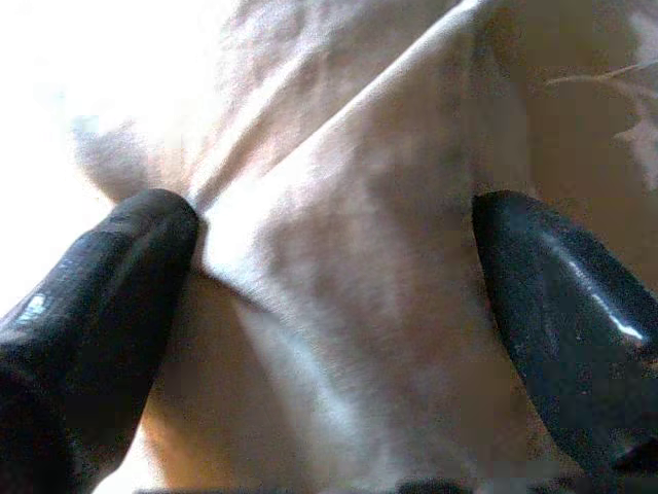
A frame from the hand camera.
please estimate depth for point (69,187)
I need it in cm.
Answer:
10.1 cm.
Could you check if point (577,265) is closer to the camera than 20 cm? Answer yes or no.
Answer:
Yes.
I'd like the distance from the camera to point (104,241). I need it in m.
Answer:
0.065 m.
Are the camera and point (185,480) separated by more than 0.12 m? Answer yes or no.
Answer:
No.
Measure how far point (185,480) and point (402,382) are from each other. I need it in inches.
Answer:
1.8 in.
